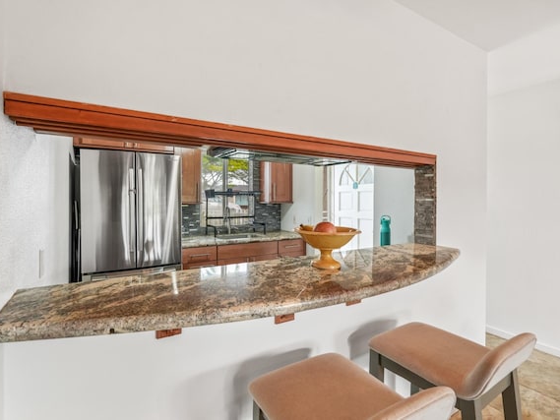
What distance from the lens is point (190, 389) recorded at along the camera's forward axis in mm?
1078

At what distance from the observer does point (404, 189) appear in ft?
7.43

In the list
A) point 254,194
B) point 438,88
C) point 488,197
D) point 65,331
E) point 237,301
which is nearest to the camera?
point 65,331

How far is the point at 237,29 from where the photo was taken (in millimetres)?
1116

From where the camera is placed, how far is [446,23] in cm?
181

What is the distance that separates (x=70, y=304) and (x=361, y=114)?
1.45 metres

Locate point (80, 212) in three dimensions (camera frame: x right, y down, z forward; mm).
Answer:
(-1744, 26, 2422)

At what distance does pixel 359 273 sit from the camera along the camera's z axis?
3.88 feet

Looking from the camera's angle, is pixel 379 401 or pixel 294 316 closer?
pixel 379 401

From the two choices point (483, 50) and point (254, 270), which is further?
point (483, 50)

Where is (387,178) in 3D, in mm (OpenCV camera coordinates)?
(890, -263, 2416)

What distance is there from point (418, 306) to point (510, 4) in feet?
5.85

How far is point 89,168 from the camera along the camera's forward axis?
245cm

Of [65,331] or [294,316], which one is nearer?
[65,331]

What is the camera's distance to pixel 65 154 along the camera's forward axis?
1889mm

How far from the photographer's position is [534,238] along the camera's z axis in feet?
9.29

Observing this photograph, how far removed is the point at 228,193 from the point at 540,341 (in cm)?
358

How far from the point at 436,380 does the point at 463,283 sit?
117 cm

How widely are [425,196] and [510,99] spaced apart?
79.7 inches

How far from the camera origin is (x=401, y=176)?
7.51ft

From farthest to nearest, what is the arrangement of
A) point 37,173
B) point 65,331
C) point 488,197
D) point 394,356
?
1. point 488,197
2. point 394,356
3. point 37,173
4. point 65,331

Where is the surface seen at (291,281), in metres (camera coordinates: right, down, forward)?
(0.04, 0.27, 1.06)

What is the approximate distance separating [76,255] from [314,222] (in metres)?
2.81
